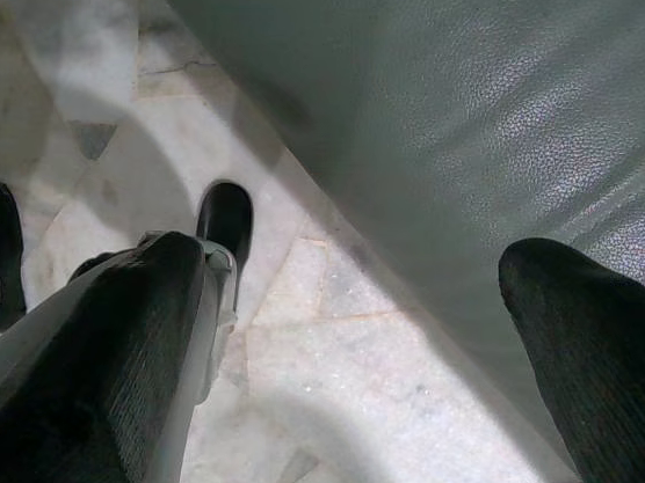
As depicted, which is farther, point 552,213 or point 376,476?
point 376,476

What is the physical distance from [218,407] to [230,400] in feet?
0.064

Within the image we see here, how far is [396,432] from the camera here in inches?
29.09

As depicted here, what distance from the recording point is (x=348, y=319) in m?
0.696

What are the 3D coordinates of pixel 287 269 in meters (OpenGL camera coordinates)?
(-0.051, -0.039, -0.674)

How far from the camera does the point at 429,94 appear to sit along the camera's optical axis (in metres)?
0.200

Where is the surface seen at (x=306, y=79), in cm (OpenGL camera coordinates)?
(-0.7, 7.5, -21.5)

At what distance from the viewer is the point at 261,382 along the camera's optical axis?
0.703m

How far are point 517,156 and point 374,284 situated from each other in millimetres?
490

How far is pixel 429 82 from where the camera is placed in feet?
0.646

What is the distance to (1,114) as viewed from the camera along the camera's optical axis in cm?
58.5

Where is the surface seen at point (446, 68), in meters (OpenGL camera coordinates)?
(0.051, 0.072, -0.193)

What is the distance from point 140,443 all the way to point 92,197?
626 millimetres

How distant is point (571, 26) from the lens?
188mm

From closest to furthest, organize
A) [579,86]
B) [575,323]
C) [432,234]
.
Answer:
[575,323] → [579,86] → [432,234]

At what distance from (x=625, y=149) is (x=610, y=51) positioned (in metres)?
0.043

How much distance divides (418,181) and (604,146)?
3.19 inches

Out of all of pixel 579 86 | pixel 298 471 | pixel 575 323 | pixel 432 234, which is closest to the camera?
pixel 575 323

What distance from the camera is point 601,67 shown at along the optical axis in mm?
195

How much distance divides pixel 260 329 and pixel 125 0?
18.69 inches

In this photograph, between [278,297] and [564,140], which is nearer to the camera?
[564,140]

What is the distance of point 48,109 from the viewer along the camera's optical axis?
0.592 meters

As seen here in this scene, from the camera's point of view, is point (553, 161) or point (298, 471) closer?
point (553, 161)
